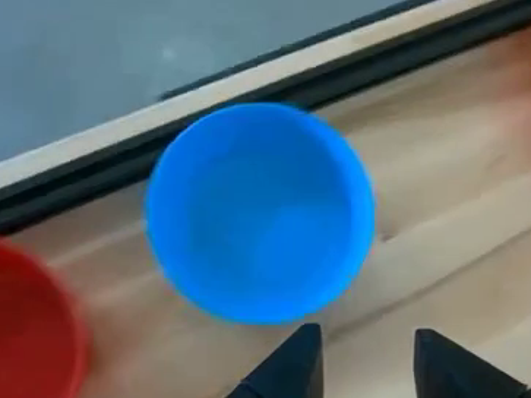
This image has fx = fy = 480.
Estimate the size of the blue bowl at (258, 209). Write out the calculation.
Physical span ≈ 12.1 cm
Edges: (145, 213), (375, 213)
Span in pixels = 375 − 145 = 230 px
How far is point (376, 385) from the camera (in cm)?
29.6
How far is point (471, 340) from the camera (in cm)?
30.9
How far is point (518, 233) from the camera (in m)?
0.322
